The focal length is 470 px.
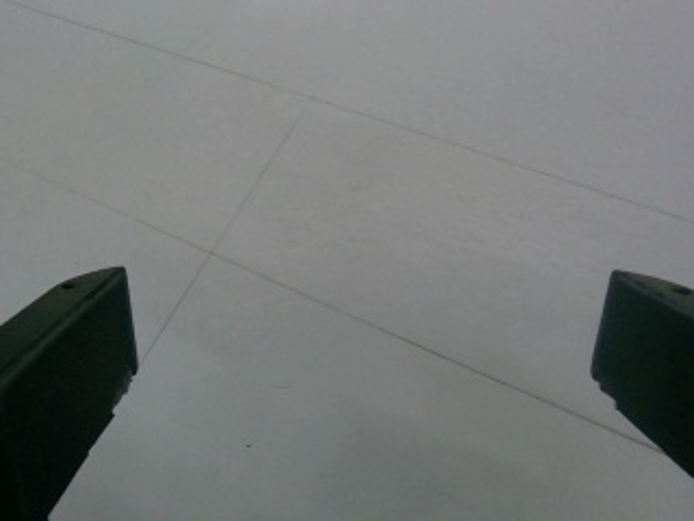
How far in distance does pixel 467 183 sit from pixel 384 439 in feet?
0.36

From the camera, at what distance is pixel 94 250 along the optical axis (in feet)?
0.64

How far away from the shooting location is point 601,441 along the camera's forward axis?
0.16 meters

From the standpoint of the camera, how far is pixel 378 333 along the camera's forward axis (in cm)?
17.8

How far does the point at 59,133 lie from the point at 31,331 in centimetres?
20.0

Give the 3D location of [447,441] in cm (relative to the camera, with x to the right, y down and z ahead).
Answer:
(3.4, 6.1, 16.2)

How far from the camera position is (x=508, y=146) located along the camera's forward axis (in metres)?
0.21

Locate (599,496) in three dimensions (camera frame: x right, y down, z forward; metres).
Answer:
(0.080, 0.075, 0.154)

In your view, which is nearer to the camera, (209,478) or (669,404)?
(669,404)

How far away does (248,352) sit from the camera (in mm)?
175

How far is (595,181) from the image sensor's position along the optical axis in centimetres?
20.5

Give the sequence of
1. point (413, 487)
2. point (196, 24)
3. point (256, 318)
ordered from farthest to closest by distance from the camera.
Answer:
point (196, 24) → point (256, 318) → point (413, 487)

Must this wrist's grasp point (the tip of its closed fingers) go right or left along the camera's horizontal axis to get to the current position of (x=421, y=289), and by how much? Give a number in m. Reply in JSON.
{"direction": "right", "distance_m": 0.027}

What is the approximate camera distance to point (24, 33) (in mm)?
254

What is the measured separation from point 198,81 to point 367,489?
202mm

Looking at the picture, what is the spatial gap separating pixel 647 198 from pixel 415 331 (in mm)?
114

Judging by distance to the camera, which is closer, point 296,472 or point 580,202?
point 296,472

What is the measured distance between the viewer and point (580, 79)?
230 millimetres

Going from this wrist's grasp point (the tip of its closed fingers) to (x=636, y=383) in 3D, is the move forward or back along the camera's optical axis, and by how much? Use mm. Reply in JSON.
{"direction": "back", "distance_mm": 27}

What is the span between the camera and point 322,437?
0.16 metres

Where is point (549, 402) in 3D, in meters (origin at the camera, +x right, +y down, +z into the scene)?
(0.070, 0.049, 0.167)

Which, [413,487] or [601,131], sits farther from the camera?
[601,131]

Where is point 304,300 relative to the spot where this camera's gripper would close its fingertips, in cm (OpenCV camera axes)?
(-1.9, 0.9, 7.1)

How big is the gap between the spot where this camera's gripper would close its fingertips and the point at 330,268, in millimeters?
78

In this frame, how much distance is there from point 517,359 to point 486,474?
0.04 m

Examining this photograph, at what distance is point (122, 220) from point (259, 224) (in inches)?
2.40

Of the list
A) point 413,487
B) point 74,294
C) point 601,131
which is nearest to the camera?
point 74,294
